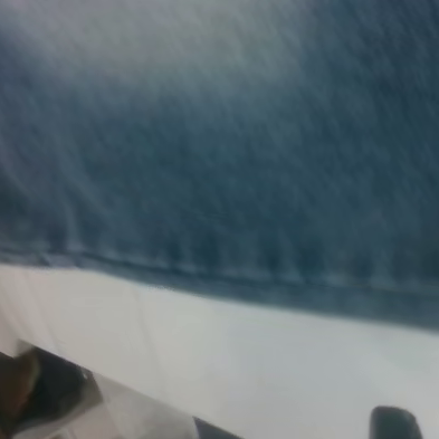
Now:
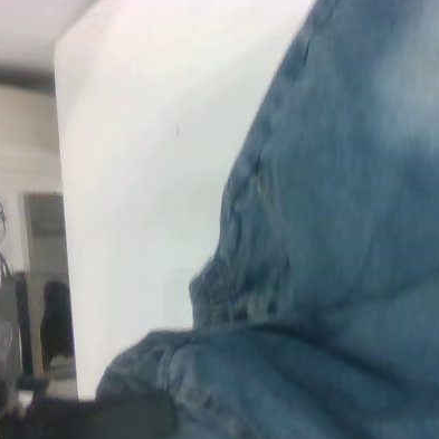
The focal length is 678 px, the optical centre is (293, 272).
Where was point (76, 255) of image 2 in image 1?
out of view
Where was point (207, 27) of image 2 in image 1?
out of view
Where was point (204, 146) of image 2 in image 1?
out of view
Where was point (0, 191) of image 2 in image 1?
out of view
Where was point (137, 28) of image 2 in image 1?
out of view
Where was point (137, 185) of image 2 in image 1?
out of view
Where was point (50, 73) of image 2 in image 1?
out of view
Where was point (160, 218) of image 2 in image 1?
out of view
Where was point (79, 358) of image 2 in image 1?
out of view
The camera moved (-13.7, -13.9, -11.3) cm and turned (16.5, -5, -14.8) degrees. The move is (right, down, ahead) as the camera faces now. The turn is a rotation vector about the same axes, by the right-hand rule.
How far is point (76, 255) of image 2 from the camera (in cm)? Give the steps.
Match in image 1: out of view, so can't triangulate
Depth ≈ 91.2 cm
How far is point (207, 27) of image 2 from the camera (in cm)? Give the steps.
Match in image 1: out of view, so can't triangulate
Depth ≈ 58.1 cm
